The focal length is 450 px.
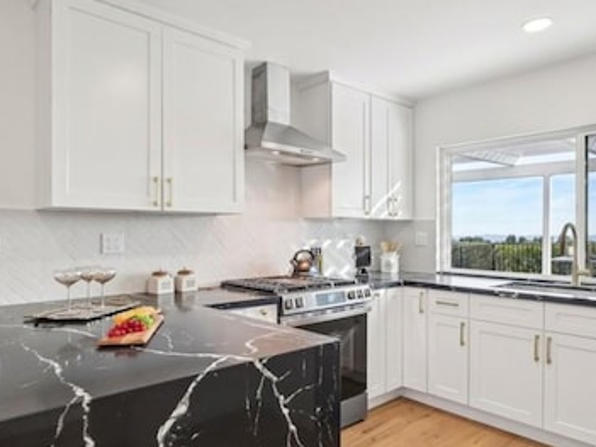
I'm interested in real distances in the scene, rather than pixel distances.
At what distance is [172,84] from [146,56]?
0.18m

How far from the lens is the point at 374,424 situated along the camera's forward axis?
2893 millimetres

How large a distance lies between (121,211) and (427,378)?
231cm

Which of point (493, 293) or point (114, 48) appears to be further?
point (493, 293)

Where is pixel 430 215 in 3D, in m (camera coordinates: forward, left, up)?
(3.84, -1.12, 0.07)

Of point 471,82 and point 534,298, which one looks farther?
point 471,82

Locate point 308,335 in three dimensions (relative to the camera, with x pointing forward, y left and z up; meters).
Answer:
(1.42, -0.03, -0.36)

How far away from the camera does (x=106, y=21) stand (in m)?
2.20

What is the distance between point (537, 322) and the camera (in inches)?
104

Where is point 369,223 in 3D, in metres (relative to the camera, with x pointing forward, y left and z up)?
(4.01, -0.63, -0.01)

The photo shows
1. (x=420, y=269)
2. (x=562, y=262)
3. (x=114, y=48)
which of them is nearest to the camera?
(x=114, y=48)

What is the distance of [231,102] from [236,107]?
44 mm

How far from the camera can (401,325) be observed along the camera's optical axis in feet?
10.7

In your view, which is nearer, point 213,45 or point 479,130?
point 213,45

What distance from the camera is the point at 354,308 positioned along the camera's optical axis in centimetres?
288

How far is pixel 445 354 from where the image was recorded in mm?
3045

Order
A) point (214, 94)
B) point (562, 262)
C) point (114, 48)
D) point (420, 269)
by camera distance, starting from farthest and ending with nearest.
point (420, 269) → point (562, 262) → point (214, 94) → point (114, 48)

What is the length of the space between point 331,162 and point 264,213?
2.04 ft

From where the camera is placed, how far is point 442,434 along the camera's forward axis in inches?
109

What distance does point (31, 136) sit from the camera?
223cm

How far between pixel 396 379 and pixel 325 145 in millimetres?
1747

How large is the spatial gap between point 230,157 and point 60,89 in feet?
3.10

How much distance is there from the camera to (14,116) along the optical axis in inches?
86.1
